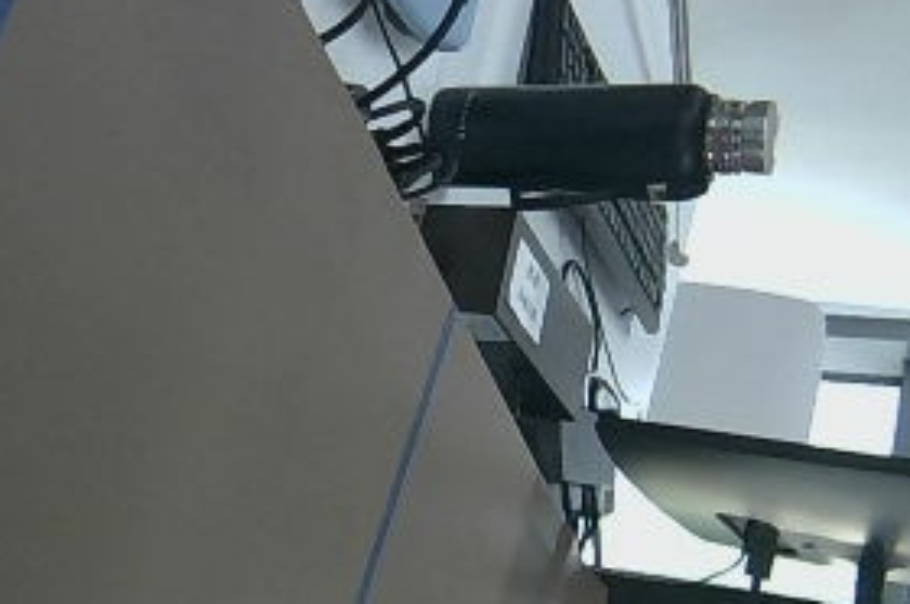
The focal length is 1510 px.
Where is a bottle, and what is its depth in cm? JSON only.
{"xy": [537, 141], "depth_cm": 102.3}
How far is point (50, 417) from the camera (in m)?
0.53
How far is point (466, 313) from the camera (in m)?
1.03
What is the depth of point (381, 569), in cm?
80.6
